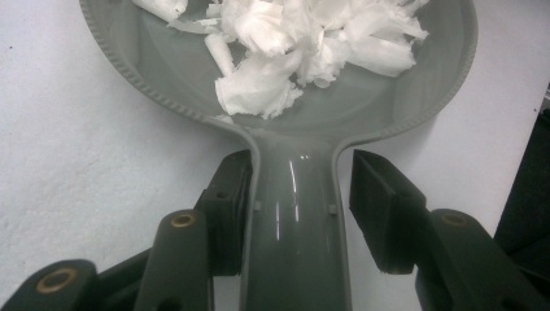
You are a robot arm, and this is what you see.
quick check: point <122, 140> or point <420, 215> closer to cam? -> point <420, 215>
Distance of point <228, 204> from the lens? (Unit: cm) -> 7.0 centimetres
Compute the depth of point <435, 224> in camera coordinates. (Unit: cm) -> 6.2 centimetres
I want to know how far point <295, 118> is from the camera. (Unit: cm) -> 12.3 centimetres
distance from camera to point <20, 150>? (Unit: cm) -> 11.3 centimetres
